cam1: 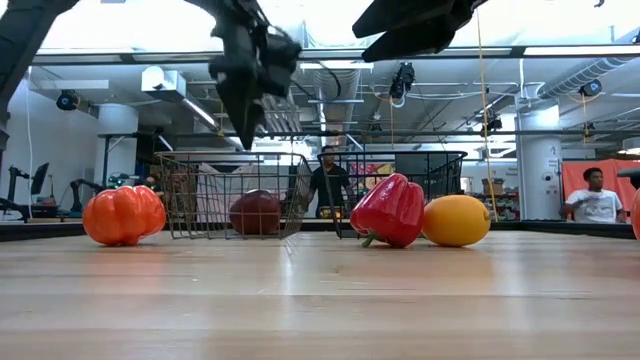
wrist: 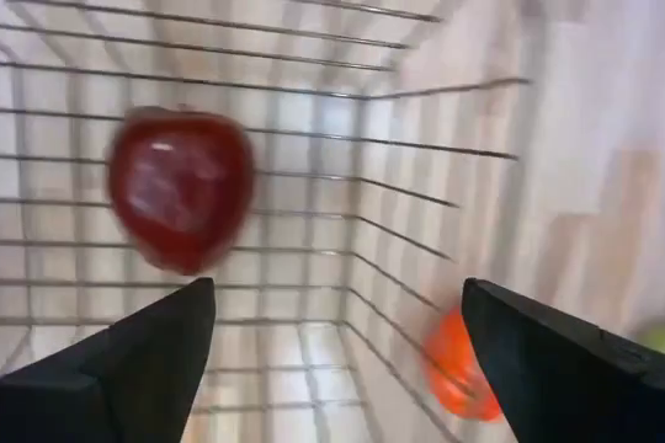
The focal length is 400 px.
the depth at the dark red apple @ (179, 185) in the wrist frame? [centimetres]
17.6
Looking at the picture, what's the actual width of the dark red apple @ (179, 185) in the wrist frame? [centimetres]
6.6
